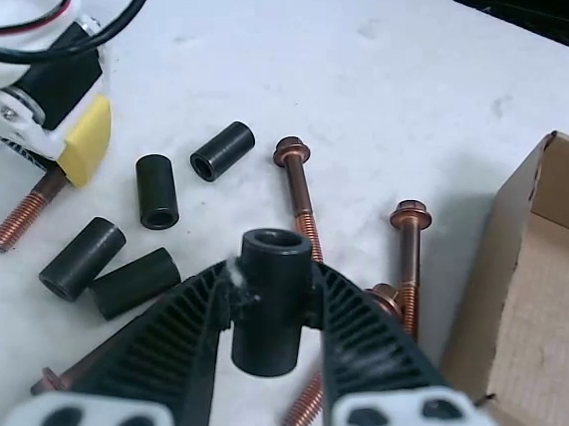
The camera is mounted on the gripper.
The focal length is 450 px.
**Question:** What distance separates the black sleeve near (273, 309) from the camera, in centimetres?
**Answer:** Close to 12.3 cm.

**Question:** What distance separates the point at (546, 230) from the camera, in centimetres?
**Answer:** Close to 24.8 cm.

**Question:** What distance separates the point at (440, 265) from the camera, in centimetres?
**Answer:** Close to 22.9 cm.

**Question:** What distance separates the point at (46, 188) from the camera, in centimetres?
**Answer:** Close to 20.4 cm.

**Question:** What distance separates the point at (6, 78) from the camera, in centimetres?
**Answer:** Close to 14.3 cm.

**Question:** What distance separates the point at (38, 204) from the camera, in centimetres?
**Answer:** Close to 20.1 cm.

